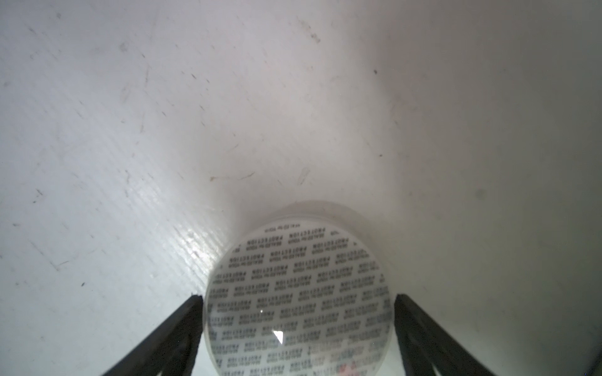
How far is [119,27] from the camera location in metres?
0.09

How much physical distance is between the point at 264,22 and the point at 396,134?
7.2 cm

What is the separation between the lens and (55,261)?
96 mm

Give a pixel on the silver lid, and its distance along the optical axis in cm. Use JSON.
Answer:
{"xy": [299, 276], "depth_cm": 8.8}

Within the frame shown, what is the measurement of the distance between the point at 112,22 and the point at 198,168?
2.56 inches

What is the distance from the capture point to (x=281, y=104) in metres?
0.09

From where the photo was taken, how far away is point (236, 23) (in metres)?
0.09

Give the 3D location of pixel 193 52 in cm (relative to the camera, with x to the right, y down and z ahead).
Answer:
(-4.4, -5.2, 8.8)

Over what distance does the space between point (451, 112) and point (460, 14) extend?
0.04m

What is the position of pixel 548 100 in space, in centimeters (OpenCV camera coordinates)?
(11.3, -3.6, 9.5)

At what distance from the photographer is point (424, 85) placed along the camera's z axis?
0.09 m

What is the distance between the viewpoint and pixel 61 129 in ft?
0.30

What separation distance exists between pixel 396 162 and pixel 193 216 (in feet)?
0.31

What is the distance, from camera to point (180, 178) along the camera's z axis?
0.09 m

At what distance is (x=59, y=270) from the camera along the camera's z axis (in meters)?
0.10
